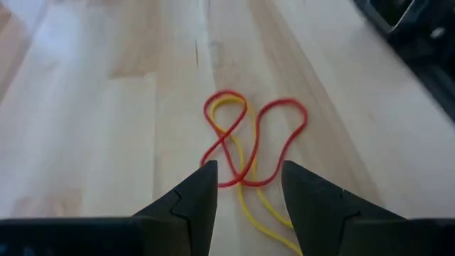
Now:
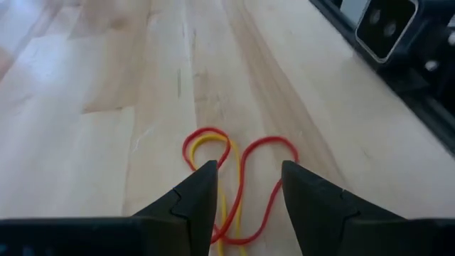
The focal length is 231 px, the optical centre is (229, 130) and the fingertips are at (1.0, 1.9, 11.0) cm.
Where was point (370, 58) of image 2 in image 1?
[380, 27]
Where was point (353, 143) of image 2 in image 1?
[359, 106]
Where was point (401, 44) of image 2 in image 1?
[410, 12]
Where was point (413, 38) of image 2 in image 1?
[422, 6]
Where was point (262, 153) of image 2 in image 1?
[275, 113]
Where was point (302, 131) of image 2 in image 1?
[312, 95]
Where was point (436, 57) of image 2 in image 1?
[443, 25]
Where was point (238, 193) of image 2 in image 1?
[255, 145]
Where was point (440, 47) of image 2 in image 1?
[447, 15]
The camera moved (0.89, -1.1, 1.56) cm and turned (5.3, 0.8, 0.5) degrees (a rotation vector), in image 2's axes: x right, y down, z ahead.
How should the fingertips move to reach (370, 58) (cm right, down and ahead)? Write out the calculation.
In image 1: (380, 27)
Lens distortion: small
With the camera's turn undone = (380, 27) rotated by (-5.3, -0.8, -0.5) degrees = (369, 51)
Shift in y = 51 - 58 = -7 px, too small to triangulate
Estimated depth ~ 17.4 cm
Right of the camera ~ 10.8 cm
Down from the camera ~ -5.5 cm
Offset = (right, down, depth) - fingertips = (10.8, -5.5, 17.4) - (1.0, 1.9, 11.0) = (9.8, -7.4, 6.4) cm
Between the fingers? no
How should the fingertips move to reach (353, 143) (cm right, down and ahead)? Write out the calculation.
In image 1: (359, 106)
Lens distortion: small
With the camera's turn undone = (359, 106) rotated by (-5.3, -0.8, -0.5) degrees = (354, 126)
Shift in y = 126 - 143 = -17 px
Pixels from centre = 126 - 130 = -4 px
Depth = (focal length * move down - pixels from centre * move ahead) / shift = (231 * (-1.1) - (-4) * 1.56) / (-17) = (-254.1 - (-6.24)) / (-17) = -247.86 / (-17) = 14.6 cm
Right of the camera = (x - centre x) * depth / focal length = (353 - 229) * 14.6 / 231 = 7.8 cm
Down from the camera = (y - centre y) * depth / focal length = (143 - 130) * 14.6 / 231 = 0.8 cm
Offset = (right, down, depth) - fingertips = (7.8, 0.8, 14.6) - (1.0, 1.9, 11.0) = (6.8, -1.1, 3.6) cm
Between the fingers? no
